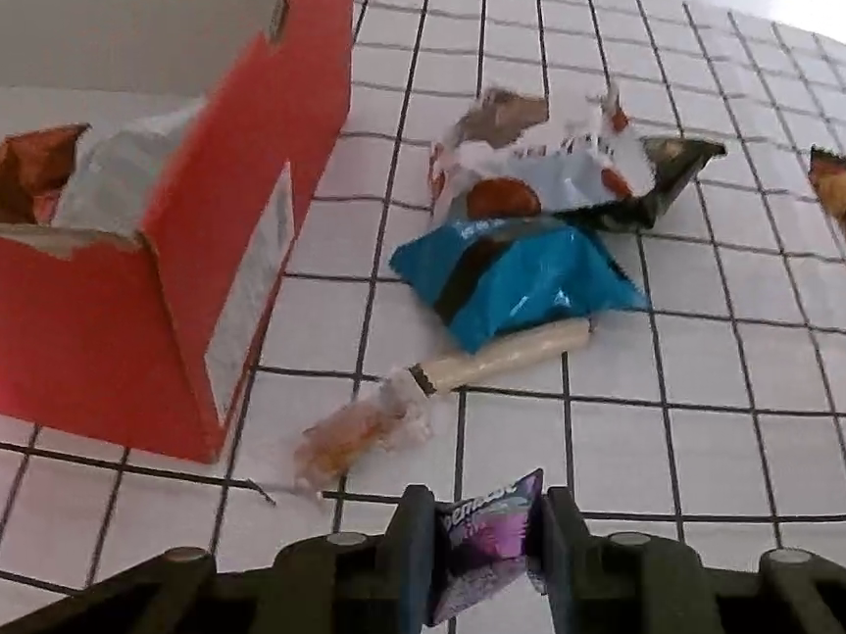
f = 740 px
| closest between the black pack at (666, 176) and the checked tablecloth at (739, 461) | The checked tablecloth |
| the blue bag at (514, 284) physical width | 4 cm |
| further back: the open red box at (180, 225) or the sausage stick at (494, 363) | The sausage stick |
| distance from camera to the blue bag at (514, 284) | 25 cm |
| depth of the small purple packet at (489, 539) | 12 cm |
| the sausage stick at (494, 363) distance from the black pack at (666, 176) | 11 cm |
